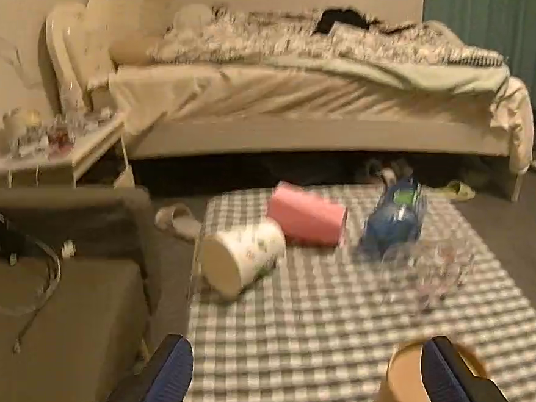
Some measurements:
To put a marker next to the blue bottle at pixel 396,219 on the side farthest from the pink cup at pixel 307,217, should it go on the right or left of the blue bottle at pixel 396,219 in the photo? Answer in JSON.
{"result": "right"}
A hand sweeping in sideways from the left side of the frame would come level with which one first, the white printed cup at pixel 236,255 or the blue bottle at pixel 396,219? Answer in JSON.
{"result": "the white printed cup"}
